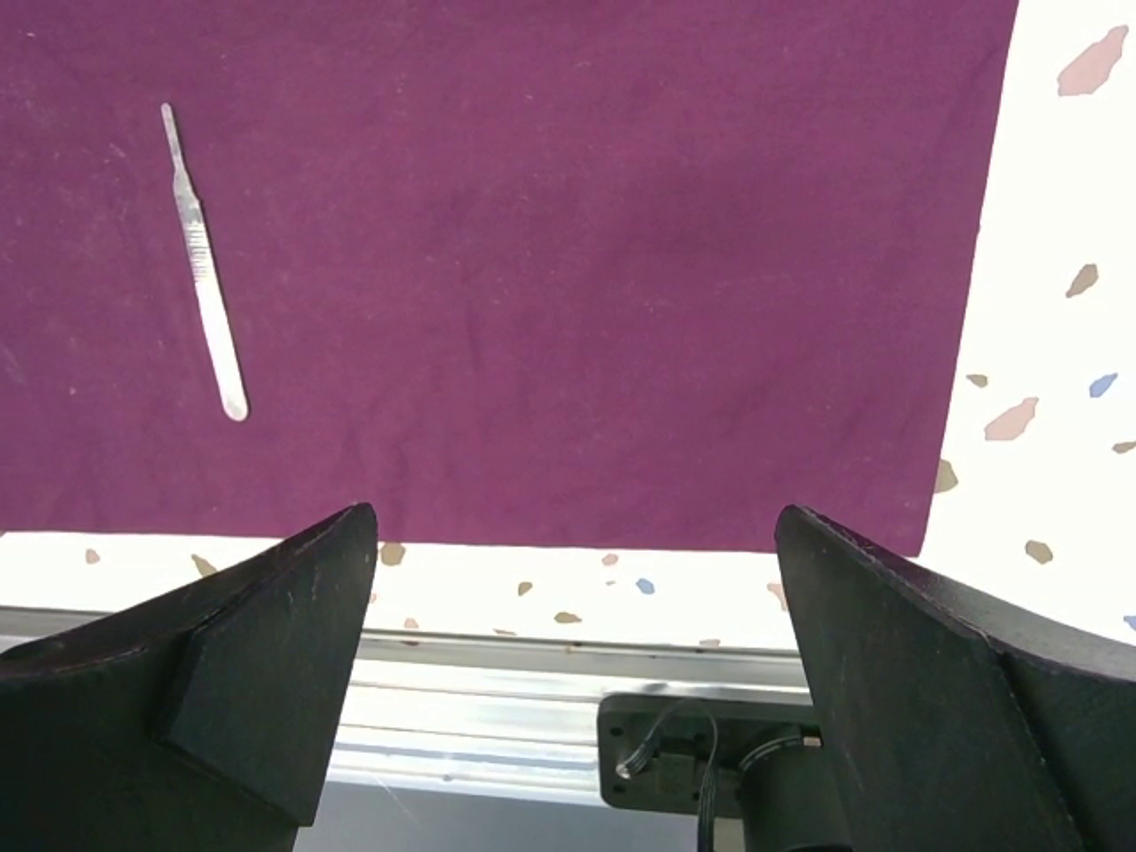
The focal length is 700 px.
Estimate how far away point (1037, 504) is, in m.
0.27
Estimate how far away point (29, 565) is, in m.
0.36
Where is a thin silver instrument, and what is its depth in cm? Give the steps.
Position in the image: (219, 336)
Edge pixels: (166, 103), (238, 422)
Size in the image = √((238 − 166)² + (422 − 103)²) = 327 px
True size ≈ 12.6 cm
Distance = focal length × true size / size in the image = 700 × 12.6 / 327 = 27.0 cm
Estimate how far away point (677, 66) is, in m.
0.22
